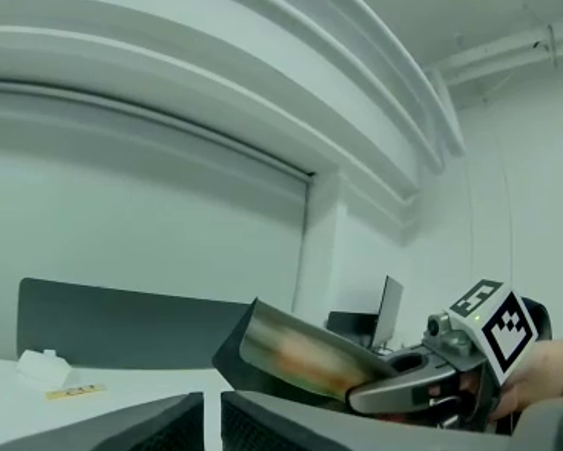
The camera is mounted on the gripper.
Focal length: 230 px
> Tell me how far it is between the spot at x=405, y=134 and the spot at x=128, y=86. [inches]
About 56 in.
> How far into the scene is the spot at x=243, y=215, counting from the camera? [inches]
About 46 in.
> Tell me how far it is between the spot at x=226, y=370 and the spot at x=243, y=215. [inches]
About 38 in.
> I need to know if the spot at x=226, y=370 is closer than 6 in to the camera.
No.
> In terms of distance from the camera, does the spot at x=128, y=86 exceed the spot at x=414, y=296?
No.
> camera to the spot at x=295, y=189 longer than camera to the spot at x=187, y=209?
Yes.
